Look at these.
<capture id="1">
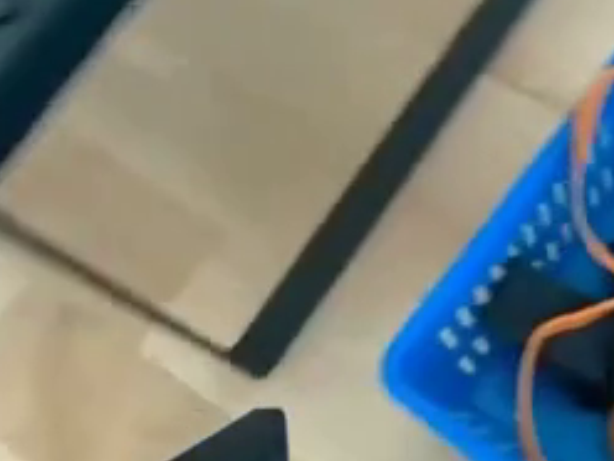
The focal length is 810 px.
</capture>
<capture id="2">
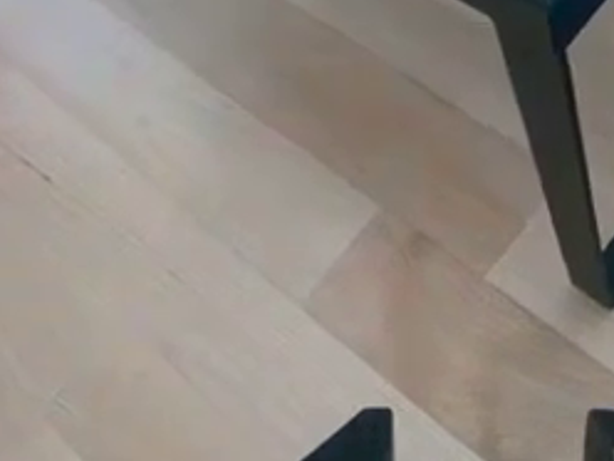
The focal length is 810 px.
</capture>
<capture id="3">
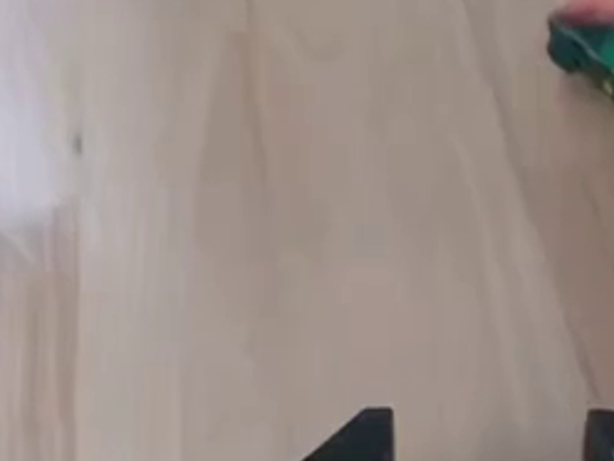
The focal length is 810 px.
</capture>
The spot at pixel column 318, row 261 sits 14.4 cm from the camera.
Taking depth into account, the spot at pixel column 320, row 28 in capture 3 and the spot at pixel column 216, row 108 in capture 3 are 2.8 cm apart.
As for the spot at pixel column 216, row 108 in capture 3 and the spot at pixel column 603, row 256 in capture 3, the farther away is the spot at pixel column 216, row 108 in capture 3.
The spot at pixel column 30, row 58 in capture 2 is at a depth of 39.6 cm.
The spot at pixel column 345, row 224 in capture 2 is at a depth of 29.8 cm.
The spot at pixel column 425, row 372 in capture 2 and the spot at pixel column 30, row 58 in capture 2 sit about 24.3 cm from each other.
